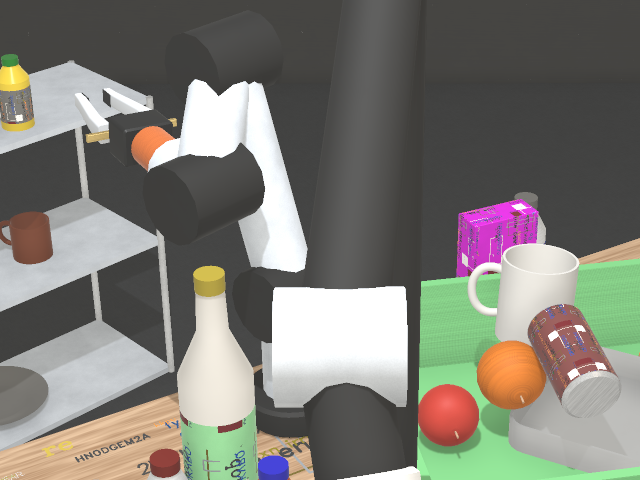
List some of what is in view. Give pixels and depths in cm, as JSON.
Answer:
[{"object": "mug", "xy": [527, 286], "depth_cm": 153.4}, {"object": "can", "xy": [574, 361], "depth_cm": 143.9}]

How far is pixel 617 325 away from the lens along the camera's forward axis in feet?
5.606

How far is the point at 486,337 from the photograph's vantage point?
1.682 m

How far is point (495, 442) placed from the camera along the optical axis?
1.552 meters

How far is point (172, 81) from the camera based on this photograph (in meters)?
1.470

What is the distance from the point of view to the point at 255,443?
138.8cm

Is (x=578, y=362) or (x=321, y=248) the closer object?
(x=321, y=248)

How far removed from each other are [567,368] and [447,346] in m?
0.261

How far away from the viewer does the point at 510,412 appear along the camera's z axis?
154.3 centimetres

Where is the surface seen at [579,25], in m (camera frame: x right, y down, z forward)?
(0.805, -0.665, 4.241)

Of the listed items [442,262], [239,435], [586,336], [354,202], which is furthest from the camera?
[442,262]

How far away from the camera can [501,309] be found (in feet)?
5.162

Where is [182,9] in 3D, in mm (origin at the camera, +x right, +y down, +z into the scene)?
(-428, -718, 4261)

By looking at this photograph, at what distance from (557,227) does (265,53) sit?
7.020 ft

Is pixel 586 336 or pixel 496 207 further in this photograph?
pixel 496 207

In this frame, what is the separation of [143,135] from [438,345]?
449mm

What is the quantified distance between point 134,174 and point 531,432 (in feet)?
7.983

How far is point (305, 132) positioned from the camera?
13.219ft
